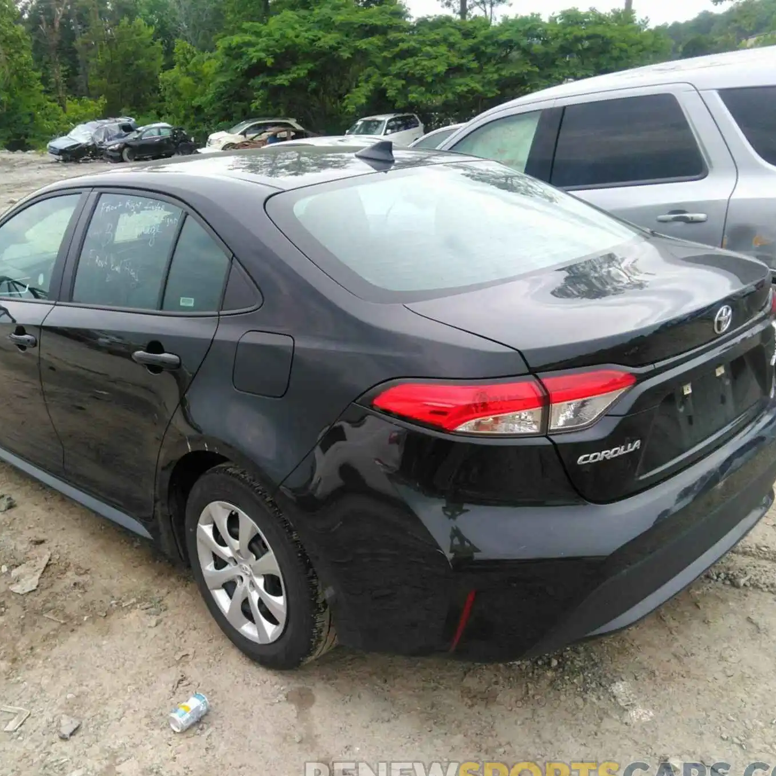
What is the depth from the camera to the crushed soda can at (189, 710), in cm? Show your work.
Opposite edges: (169, 726), (207, 699)
Actual size parallel to the image plane ~ 14.6 cm
Size in pixels = sqrt((207 - 169)**2 + (726 - 699)**2) = 47 px
Focal length ~ 780 px
Depth = focal length * actual size / size in pixels = 780 * 14.6 / 47 = 242.3 cm
